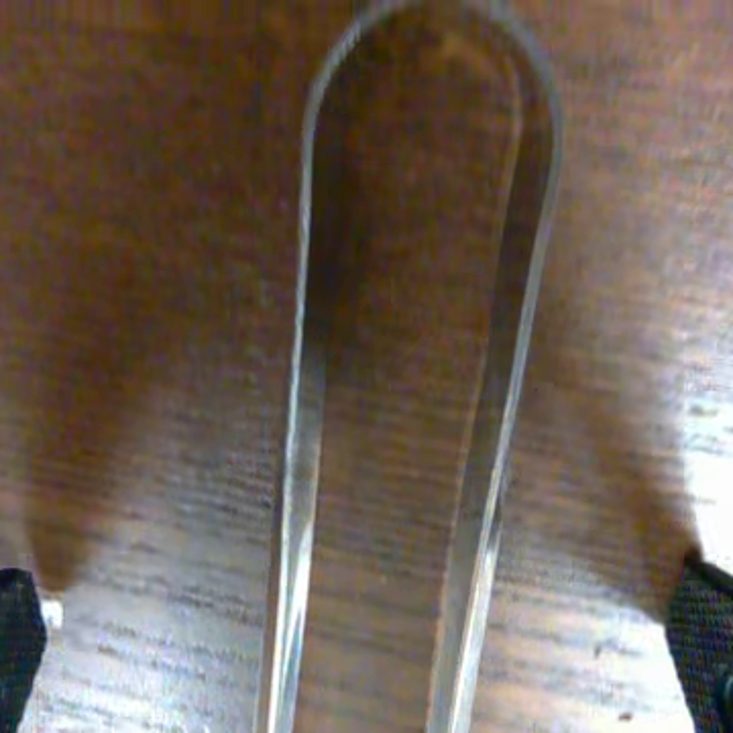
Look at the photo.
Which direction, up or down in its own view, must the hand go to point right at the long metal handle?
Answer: Up.
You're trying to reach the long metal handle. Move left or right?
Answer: Right.
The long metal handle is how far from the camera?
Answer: 0.072 m.
